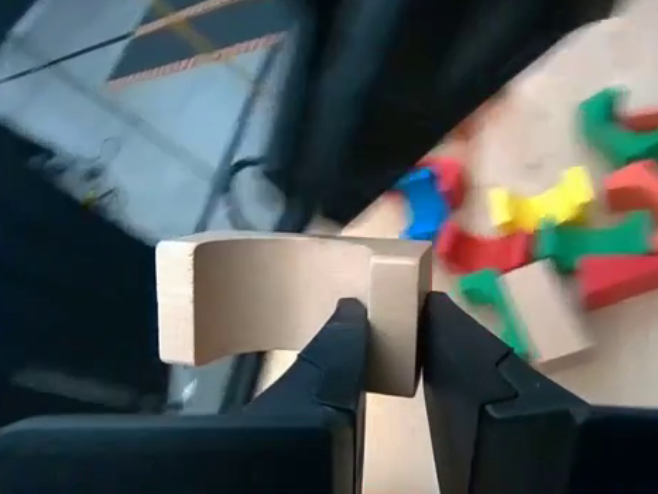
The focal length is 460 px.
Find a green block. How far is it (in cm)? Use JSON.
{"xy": [626, 146], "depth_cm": 29.8}
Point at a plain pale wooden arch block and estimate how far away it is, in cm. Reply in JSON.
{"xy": [252, 287], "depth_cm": 11.7}
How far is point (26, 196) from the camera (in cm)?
122.0
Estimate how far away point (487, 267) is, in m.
0.32
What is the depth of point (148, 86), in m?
2.67
